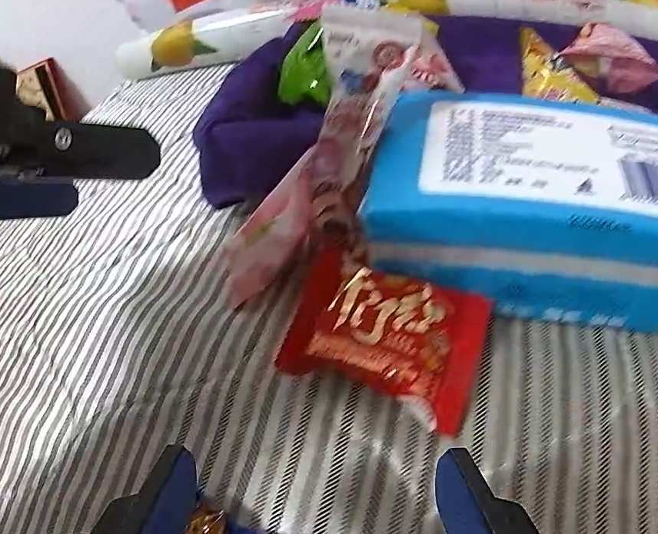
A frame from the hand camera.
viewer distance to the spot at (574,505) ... 12.6 cm
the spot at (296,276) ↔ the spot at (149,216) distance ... 12.1 cm
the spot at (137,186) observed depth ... 31.5 cm
